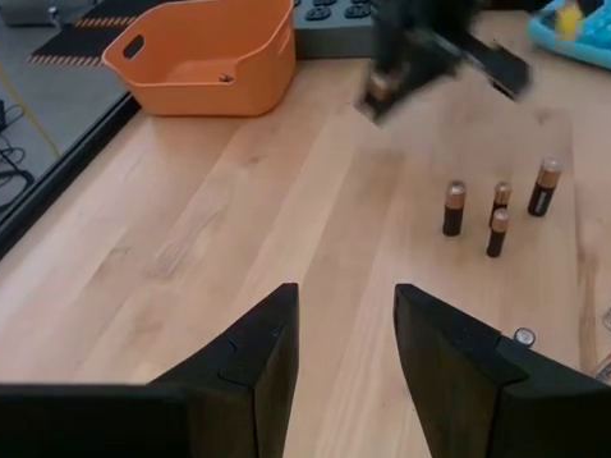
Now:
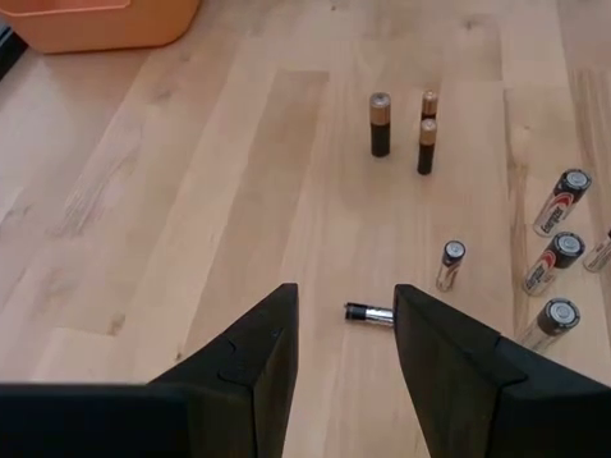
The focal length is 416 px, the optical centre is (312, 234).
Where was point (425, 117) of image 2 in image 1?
[497, 205]
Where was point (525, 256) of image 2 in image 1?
[595, 350]
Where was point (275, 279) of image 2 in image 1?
[345, 342]
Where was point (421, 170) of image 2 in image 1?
[490, 253]
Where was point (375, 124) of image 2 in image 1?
[449, 207]
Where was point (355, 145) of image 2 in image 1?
[427, 222]
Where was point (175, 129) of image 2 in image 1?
[262, 192]
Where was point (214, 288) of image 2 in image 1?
hidden
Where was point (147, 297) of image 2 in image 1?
hidden
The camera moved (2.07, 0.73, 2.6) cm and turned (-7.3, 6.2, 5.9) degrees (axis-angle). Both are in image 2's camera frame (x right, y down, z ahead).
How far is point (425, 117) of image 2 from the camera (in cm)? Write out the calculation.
In image 1: (497, 205)
Lens distortion: small
With the camera's turn undone = (497, 205) rotated by (7.3, -6.2, -5.9) degrees = (442, 137)
Parallax in y = 137 - 117 = 20 px
Pixels from centre = 137 - 234 = -97 px
Depth = (focal length * move down - pixels from centre * move ahead) / parallax = (416 * 0.73 - (-97) * 2.6) / 20 = (303.68 - (-252.2)) / 20 = 555.88 / 20 = 27.8 cm
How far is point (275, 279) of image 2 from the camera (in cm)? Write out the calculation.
In image 1: (345, 342)
Lens distortion: small
With the camera's turn undone = (345, 342) rotated by (7.3, -6.2, -5.9) degrees = (308, 285)
Parallax in x = 308 - 275 = 33 px
Pixels from centre = 308 - 312 = -4 px
Depth = (focal length * move right - pixels from centre * move ahead) / parallax = (416 * 2.07 - (-4) * 2.6) / 33 = (861.12 - (-10.4)) / 33 = 871.52 / 33 = 26.4 cm
